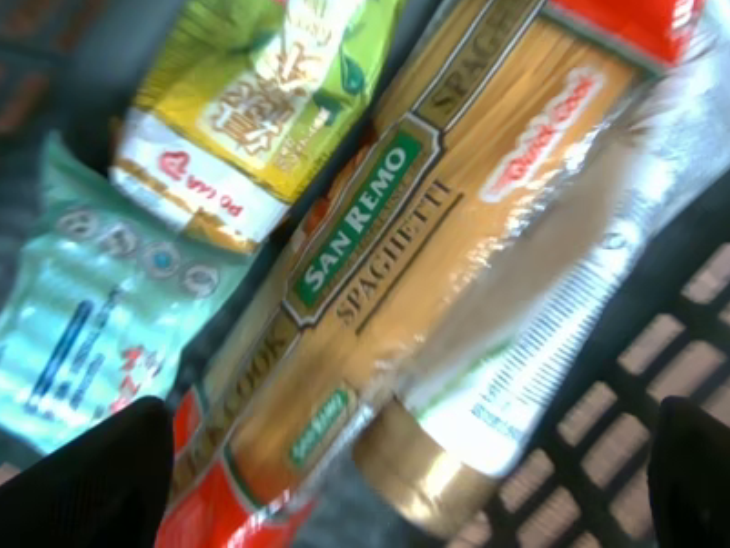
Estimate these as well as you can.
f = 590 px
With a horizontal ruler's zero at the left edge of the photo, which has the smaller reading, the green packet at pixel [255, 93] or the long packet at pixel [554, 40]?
the green packet
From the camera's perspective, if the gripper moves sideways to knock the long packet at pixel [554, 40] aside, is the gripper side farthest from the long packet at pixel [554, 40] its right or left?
left
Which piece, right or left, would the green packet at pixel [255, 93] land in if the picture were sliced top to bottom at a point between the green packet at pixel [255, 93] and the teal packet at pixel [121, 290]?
right
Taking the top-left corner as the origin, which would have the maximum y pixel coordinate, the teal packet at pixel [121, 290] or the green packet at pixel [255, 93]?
the teal packet
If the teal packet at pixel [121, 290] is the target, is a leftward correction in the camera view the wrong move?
no
